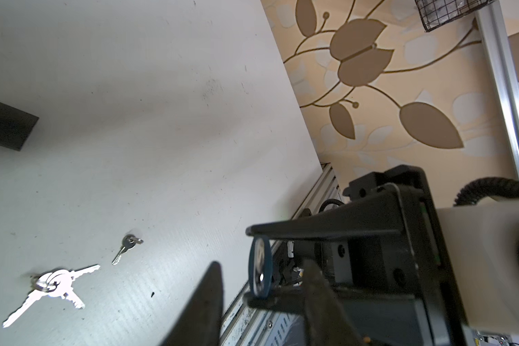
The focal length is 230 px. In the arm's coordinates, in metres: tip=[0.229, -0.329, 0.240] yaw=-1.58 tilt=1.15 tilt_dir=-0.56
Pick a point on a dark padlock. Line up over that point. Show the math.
Dark padlock: pixel (4, 129)
Where the gripper would land: (87, 265)
Offset right in the image ≈ -0.091 m
Offset up in the image ≈ 0.101 m
Image right, in the arm's axes = (cos(yaw), sin(yaw)) = (cos(-1.58), sin(-1.58)) = (-0.009, -1.000)
Image up, in the arm's axes = (-sin(yaw), cos(yaw)) = (1.000, -0.009)
Move = offset right × image right + offset up × image up = -0.091 × (-0.009, -1.000) + 0.101 × (1.000, -0.009) = (0.102, 0.090) m
New position = tip + move = (0.229, -0.329) + (0.102, 0.090) = (0.331, -0.239) m
Length of the move = √(0.102² + 0.090²) = 0.136 m
Lined up already (within 0.02 m)? 0.136 ≥ 0.02, so no
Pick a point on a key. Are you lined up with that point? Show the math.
Key: pixel (129, 239)
Where the gripper would land: (87, 265)
Offset right in the image ≈ 0.034 m
Offset up in the image ≈ 0.023 m
Image right, in the arm's axes = (cos(yaw), sin(yaw)) = (cos(-1.58), sin(-1.58)) = (-0.009, -1.000)
Image up, in the arm's axes = (-sin(yaw), cos(yaw)) = (1.000, -0.009)
Move = offset right × image right + offset up × image up = 0.034 × (-0.009, -1.000) + 0.023 × (1.000, -0.009) = (0.023, -0.034) m
New position = tip + move = (0.229, -0.329) + (0.023, -0.034) = (0.252, -0.363) m
Length of the move = √(0.023² + (-0.034)²) = 0.041 m
Lined up (within 0.02 m)? 0.041 ≥ 0.02, so no
